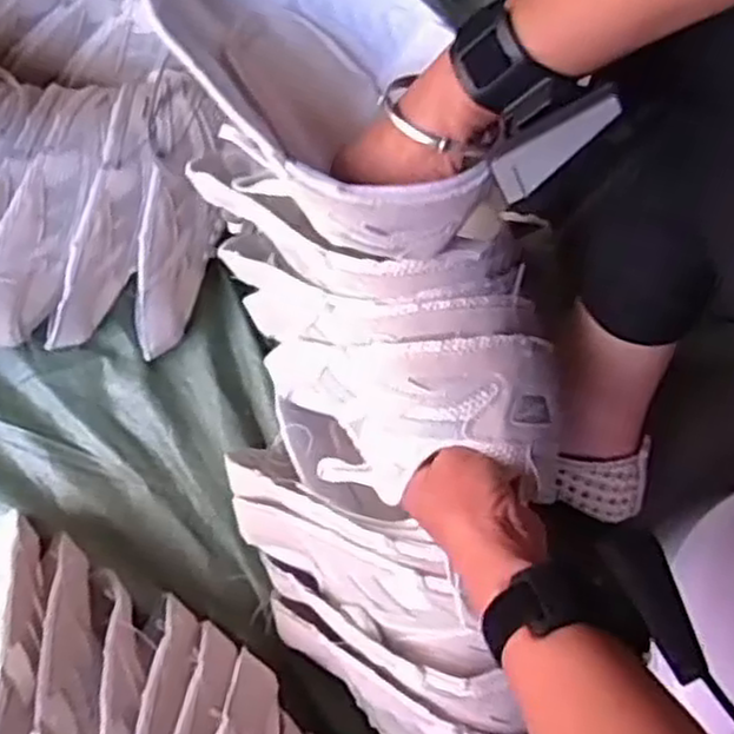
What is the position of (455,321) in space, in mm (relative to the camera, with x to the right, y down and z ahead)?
(51, -27, 500)

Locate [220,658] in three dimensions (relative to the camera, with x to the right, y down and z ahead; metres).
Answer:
(-0.099, 0.197, 0.595)

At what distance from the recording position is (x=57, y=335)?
703 millimetres

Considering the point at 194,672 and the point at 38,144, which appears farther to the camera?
the point at 38,144

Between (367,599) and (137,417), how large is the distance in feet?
0.86

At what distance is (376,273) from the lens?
501mm

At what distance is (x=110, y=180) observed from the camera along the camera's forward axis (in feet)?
2.16

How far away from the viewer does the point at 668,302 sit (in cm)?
53.1

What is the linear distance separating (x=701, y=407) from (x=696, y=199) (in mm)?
325

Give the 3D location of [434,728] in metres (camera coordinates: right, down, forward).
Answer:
(0.042, 0.225, 0.550)

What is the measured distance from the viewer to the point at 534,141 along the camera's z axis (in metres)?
0.40

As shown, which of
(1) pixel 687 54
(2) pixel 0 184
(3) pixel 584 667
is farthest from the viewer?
(2) pixel 0 184

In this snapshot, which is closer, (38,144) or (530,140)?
(530,140)

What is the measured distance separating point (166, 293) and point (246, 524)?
0.20m

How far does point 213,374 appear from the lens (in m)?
0.73

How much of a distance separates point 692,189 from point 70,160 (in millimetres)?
451

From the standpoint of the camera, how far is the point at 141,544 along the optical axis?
0.69 m

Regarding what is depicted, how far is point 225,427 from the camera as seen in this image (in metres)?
0.71

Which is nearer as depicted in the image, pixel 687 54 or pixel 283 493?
pixel 687 54

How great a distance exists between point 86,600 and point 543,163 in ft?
1.44

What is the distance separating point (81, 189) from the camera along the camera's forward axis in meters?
0.66

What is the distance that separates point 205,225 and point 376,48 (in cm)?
25.2

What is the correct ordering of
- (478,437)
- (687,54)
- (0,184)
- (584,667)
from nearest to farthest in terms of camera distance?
(584,667) → (687,54) → (478,437) → (0,184)
